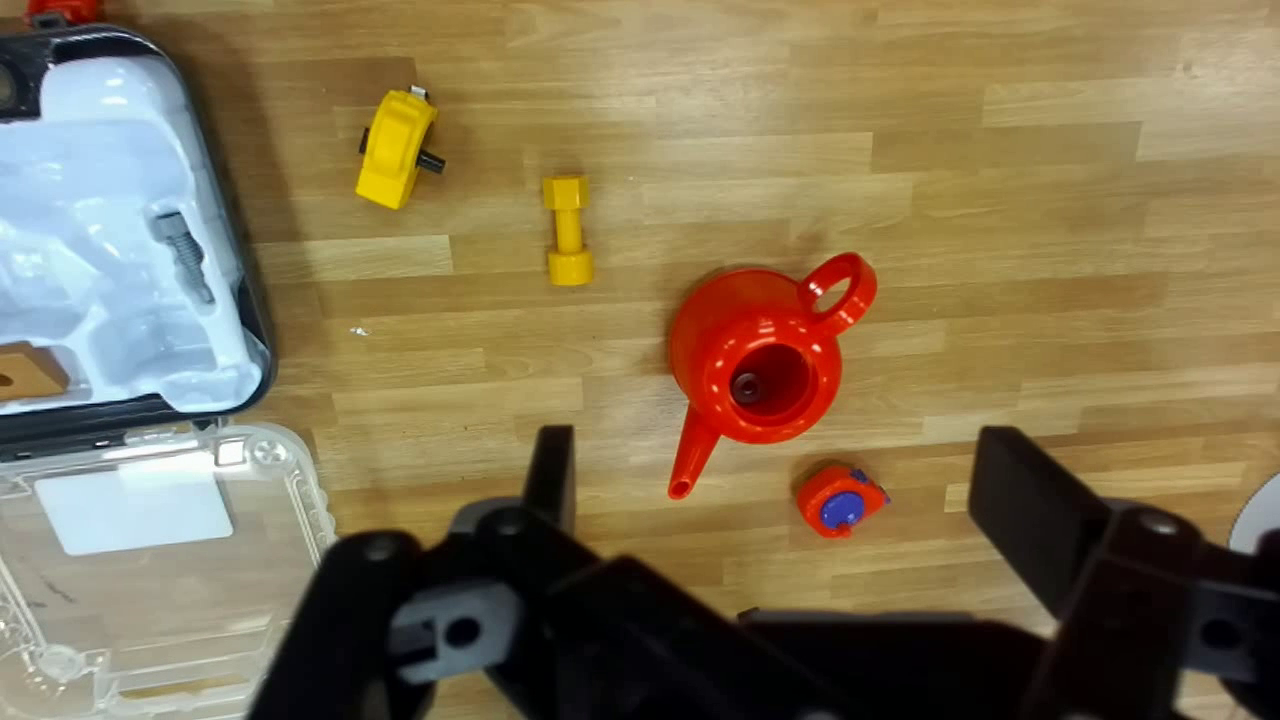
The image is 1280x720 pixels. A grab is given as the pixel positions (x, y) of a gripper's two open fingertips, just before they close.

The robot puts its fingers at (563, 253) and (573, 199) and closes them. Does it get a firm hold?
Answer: No

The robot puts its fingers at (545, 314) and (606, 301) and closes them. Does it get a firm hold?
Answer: No

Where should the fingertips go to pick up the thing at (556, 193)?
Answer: [[540, 228], [596, 225]]

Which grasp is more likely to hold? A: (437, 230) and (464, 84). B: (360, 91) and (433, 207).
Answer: B

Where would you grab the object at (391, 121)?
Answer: [[352, 125], [440, 163]]

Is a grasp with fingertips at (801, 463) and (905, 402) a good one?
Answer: No

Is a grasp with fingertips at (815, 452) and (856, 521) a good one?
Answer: Yes

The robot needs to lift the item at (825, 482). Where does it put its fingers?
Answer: [[788, 515], [881, 464]]

